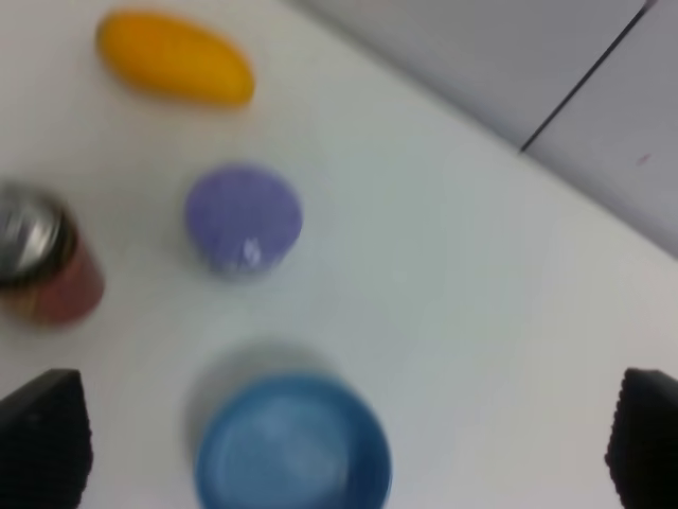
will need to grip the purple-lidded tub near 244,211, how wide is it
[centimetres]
Somewhere near 7.3 cm.
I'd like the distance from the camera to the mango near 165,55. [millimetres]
The camera is 441 mm from the mango near 165,55.
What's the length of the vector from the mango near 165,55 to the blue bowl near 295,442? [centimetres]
That's roughly 27.3 cm.
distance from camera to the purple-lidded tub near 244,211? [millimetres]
Somewhere near 410 mm.
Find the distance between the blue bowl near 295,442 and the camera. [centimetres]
Around 40.6 cm.
